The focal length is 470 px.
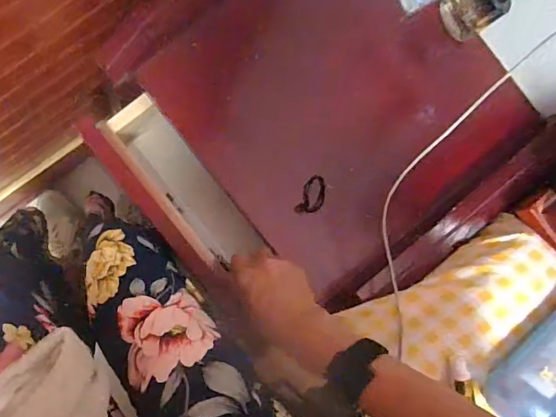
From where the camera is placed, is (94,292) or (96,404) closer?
(96,404)

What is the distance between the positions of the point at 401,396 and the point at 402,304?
13.2 cm

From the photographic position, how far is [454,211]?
59.9cm

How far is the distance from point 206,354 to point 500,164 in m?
0.424

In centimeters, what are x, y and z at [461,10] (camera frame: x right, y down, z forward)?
(20.7, -23.0, 62.7)

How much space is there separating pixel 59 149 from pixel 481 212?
0.642 metres

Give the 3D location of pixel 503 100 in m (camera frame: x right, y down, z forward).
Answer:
(0.278, -0.133, 0.678)

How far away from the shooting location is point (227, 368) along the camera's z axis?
1.357ft

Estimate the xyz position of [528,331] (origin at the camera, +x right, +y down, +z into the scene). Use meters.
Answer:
(0.239, 0.125, 0.503)

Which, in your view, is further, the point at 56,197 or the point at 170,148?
the point at 56,197

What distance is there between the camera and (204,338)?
1.405ft

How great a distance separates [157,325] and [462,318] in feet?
1.009

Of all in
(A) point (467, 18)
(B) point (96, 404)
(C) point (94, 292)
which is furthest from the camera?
(A) point (467, 18)

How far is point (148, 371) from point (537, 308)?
0.394 m

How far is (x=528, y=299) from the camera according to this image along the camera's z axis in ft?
1.696

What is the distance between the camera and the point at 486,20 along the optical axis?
615mm

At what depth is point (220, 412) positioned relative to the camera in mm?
393

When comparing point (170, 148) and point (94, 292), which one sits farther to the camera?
point (170, 148)

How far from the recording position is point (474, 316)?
506 mm

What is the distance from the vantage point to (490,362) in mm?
499

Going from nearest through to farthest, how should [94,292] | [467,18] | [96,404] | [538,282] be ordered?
1. [96,404]
2. [94,292]
3. [538,282]
4. [467,18]

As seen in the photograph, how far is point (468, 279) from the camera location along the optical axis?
0.519m

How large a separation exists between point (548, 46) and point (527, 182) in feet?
0.544
